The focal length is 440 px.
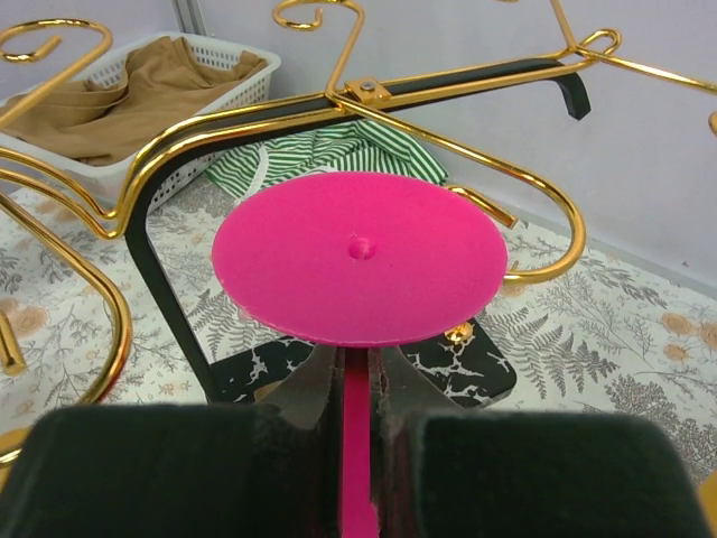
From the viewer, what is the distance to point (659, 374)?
0.42 metres

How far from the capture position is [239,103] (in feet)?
2.00

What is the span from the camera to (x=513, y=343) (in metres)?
0.44

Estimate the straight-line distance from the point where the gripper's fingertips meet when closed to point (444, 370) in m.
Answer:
0.27

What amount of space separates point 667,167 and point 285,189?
483mm

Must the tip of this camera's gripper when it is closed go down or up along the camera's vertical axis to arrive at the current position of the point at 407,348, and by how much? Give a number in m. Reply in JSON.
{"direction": "down", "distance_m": 0.052}

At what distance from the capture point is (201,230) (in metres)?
0.56

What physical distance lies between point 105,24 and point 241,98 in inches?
10.67

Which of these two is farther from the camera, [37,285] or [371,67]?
[371,67]

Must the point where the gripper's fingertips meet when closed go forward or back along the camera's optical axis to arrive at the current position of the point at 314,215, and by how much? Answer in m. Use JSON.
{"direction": "back", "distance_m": 0.027}

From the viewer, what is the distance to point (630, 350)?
43.4cm

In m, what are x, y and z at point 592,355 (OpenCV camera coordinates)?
(0.227, 0.081, 0.430)

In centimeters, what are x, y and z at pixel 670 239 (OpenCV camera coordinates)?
(35.7, -4.0, 50.3)

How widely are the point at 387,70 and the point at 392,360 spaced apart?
57.1cm

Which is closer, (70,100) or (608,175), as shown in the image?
(608,175)

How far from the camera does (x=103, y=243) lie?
1.778ft

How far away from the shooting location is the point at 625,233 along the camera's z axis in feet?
1.75

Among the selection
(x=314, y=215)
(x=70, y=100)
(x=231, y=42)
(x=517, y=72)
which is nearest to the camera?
(x=314, y=215)

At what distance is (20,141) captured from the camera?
1.683 ft

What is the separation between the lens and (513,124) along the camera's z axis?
531 millimetres

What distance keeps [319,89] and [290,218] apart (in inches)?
24.87

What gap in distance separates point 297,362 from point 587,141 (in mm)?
399

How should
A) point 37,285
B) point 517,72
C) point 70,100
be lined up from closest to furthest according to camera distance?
1. point 517,72
2. point 37,285
3. point 70,100

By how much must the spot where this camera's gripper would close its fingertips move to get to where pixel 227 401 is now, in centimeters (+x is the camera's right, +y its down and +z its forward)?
(-11.7, 9.3, 23.3)

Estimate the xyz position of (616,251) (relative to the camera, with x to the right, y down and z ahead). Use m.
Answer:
(0.309, -0.027, 0.529)

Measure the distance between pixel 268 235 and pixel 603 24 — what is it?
45.4 cm

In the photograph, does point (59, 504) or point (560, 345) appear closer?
point (59, 504)
